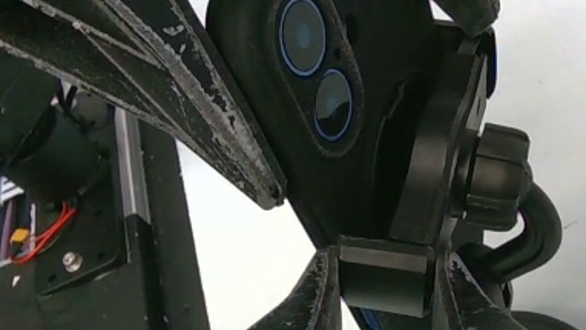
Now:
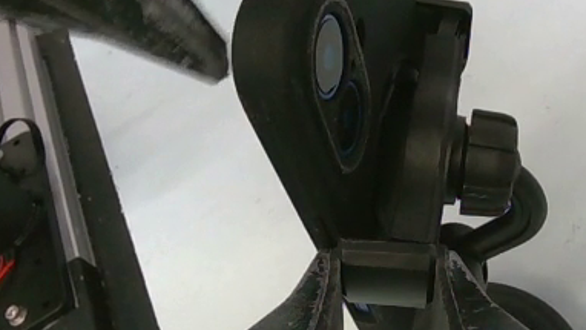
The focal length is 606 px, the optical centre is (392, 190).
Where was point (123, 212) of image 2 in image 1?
[182, 174]
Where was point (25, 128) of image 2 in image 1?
hidden
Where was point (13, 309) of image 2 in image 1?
[70, 255]
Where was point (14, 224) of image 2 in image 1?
[79, 174]
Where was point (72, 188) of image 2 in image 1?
[137, 144]
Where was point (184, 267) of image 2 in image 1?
[234, 238]
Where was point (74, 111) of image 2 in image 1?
hidden
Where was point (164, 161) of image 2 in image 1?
hidden
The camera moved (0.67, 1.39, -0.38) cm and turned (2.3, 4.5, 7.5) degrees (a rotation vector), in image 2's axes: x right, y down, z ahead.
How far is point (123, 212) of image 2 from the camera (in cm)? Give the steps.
Match in image 1: (182, 174)
Lens distortion: small
With the camera's turn undone = (182, 174) rotated by (-2.3, -4.5, -7.5) degrees = (128, 230)
Shift in y = 230 − 212 = 18 px
Pixels from centre = 230 − 190 = 40 px
Depth = (focal length × move down − pixels from centre × move ahead) / shift = (606 × 1.39 − 40 × (-0.38)) / 18 = (842.34 − (-15.2)) / 18 = 857.54 / 18 = 47.6 cm
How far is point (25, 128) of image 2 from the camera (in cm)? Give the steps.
Match in image 1: hidden, so can't triangulate
Depth ≈ 54.1 cm
